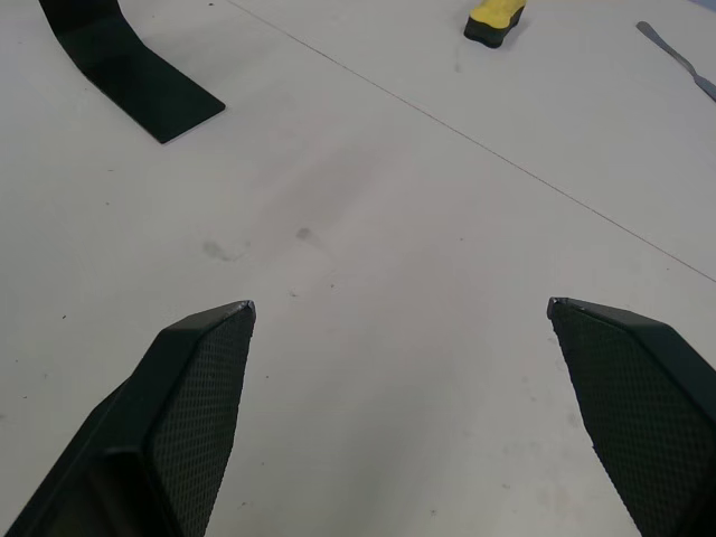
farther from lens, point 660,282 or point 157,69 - point 157,69
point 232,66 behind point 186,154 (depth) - 2.1 in
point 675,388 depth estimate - 2.5 in
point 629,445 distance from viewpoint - 2.9 in
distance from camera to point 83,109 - 11.9 in
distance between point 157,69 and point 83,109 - 2.4 in
